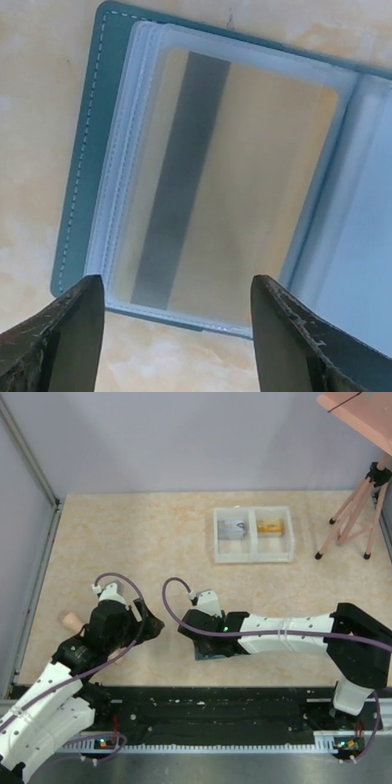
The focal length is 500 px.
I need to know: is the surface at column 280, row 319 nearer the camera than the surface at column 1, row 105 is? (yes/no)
yes
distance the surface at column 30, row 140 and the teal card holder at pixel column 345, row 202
approximately 10.8 centimeters
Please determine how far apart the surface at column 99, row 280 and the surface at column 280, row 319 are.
approximately 5.5 centimeters
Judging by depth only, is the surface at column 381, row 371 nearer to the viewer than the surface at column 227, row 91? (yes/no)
yes
